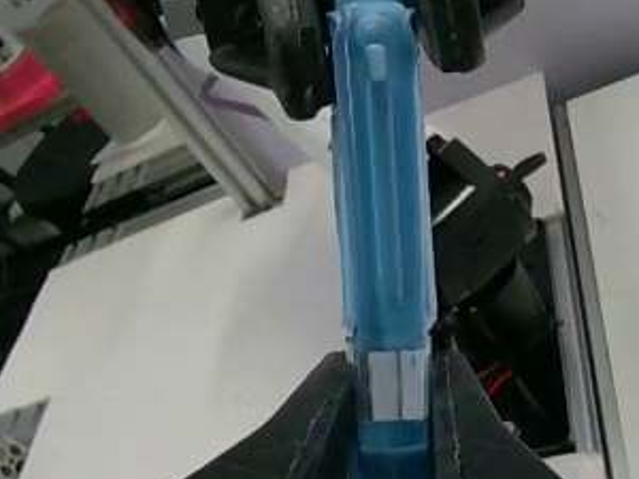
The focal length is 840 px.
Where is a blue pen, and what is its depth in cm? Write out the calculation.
Position in the image: (378, 113)
Edge pixels: (336, 181), (425, 176)
Apparent span = √((425 - 336)² + (181 - 176)²) = 89 px
Actual span ≈ 1.2 cm
Depth = focal length × actual span / apparent span = 840 × 1.2 / 89 = 11.3 cm
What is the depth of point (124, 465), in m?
0.662
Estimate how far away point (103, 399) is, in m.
0.735
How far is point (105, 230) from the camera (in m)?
0.972
